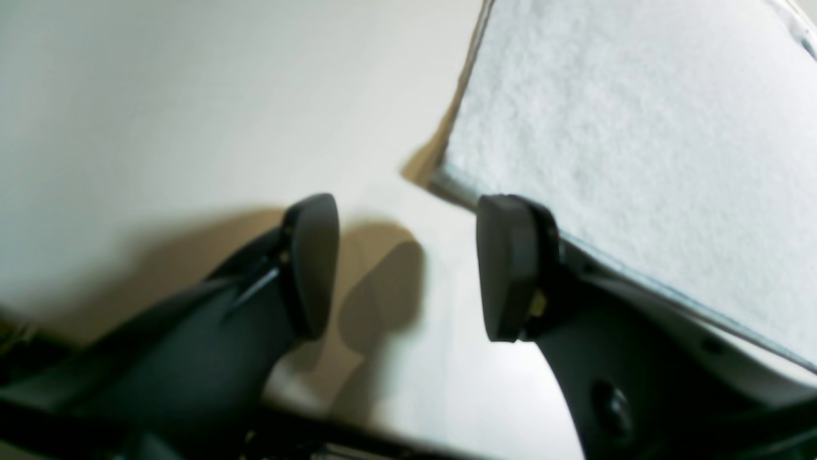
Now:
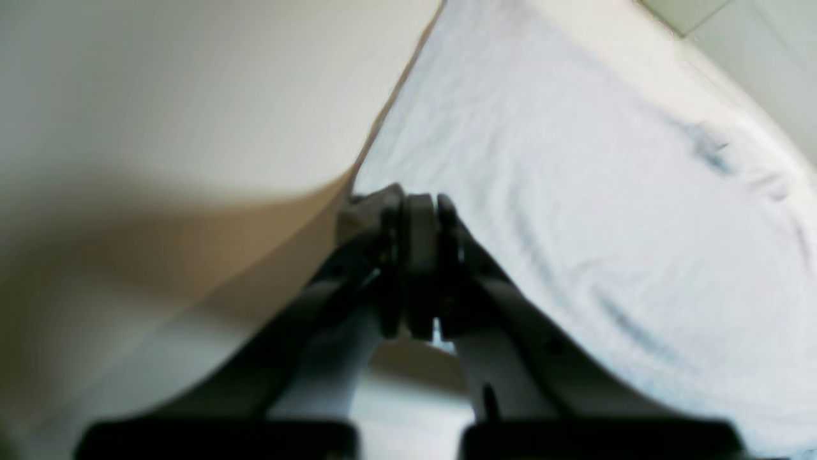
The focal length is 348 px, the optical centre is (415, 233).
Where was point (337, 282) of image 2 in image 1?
on the gripper
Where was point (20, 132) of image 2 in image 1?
out of view
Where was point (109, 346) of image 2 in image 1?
[260, 84]
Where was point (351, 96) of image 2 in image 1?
out of view
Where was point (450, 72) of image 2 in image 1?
out of view
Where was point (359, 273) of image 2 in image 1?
on the gripper
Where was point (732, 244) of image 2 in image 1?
out of view
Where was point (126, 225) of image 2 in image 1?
out of view
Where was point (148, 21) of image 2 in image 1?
out of view
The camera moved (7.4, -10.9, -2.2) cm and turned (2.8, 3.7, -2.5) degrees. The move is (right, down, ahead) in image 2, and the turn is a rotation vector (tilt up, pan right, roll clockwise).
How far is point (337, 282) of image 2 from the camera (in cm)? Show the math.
In image 1: it moves with the camera, so can't triangulate
Depth by eye ≈ 8.0 cm
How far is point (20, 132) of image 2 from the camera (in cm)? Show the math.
In image 1: out of view, so can't triangulate
Depth by eye ≈ 17.5 cm
